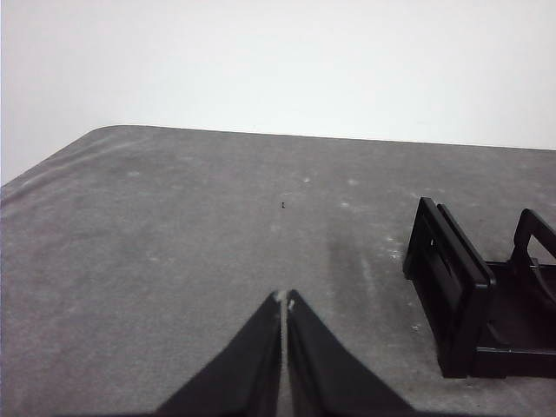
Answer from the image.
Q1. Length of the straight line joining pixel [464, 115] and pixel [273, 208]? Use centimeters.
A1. 42.2 cm

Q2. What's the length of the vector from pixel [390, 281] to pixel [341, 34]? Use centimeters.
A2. 44.7 cm

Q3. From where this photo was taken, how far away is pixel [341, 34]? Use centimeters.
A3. 63.9 cm

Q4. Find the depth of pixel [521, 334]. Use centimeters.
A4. 30.3 cm

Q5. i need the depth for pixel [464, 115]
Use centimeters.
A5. 68.7 cm

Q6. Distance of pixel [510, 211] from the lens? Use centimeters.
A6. 48.9 cm

